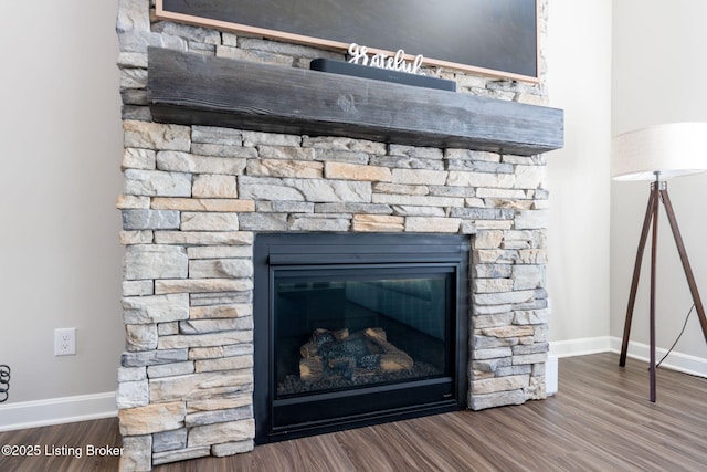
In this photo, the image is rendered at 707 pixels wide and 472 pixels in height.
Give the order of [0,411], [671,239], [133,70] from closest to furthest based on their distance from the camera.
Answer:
[133,70] → [0,411] → [671,239]

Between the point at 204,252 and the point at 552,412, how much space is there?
69.4 inches

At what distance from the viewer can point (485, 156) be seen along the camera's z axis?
6.64ft

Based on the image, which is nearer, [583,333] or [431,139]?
[431,139]

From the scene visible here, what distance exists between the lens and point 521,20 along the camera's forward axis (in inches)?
83.7

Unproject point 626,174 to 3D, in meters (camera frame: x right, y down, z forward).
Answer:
(1.49, -0.34, 2.27)

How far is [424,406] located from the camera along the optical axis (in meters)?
1.97

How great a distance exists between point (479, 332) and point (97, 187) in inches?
75.0

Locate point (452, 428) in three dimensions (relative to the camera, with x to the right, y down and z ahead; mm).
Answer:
(437, 849, 1846)

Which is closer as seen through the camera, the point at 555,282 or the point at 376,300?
the point at 376,300

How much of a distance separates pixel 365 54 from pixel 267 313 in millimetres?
1163

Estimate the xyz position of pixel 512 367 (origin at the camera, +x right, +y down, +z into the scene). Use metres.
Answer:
(0.80, 0.66, 2.10)

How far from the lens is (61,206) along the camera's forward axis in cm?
185

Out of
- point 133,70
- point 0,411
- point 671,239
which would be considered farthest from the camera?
point 671,239

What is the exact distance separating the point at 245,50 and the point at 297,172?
52 centimetres

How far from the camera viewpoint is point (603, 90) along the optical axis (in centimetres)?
300

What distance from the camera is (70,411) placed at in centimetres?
186

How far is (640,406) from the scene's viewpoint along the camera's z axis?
2.07m

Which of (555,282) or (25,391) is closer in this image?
(25,391)

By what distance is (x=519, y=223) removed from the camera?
82.5 inches

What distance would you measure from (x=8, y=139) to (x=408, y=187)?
1728mm

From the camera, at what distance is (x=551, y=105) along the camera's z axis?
2.84 meters

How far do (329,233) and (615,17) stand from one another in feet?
9.14
